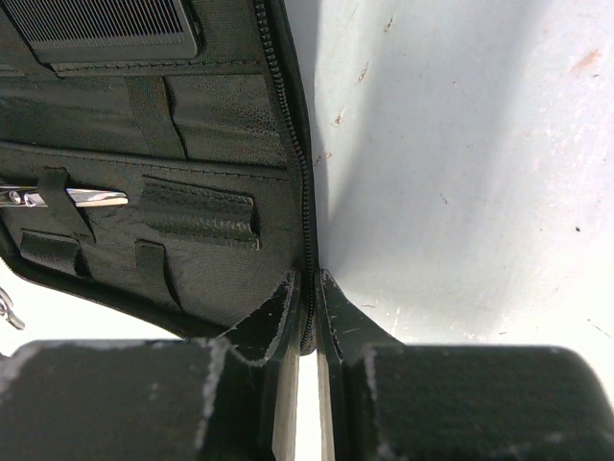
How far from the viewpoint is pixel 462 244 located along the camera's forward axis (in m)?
0.124

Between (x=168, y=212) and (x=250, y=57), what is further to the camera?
(x=168, y=212)

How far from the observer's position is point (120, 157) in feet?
0.529

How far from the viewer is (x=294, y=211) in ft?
0.452

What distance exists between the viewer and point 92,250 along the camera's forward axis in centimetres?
20.6

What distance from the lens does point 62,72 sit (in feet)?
0.477

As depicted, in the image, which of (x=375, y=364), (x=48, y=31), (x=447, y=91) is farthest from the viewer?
(x=48, y=31)

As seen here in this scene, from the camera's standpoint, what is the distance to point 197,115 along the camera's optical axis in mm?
134

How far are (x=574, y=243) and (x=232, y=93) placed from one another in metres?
0.116

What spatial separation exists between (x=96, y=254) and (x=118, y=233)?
1.19 inches

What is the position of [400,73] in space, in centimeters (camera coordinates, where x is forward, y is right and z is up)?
(10.8, 2.6, 4.6)

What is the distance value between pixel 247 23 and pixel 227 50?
0.012 metres

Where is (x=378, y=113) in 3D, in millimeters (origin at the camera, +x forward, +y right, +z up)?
(116, 21, 37)

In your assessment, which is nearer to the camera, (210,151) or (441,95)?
(441,95)

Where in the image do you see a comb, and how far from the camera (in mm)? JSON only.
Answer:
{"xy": [106, 27], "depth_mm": 121}

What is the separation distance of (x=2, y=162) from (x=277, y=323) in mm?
201

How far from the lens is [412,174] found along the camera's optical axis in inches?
4.74

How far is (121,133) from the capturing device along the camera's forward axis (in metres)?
0.154
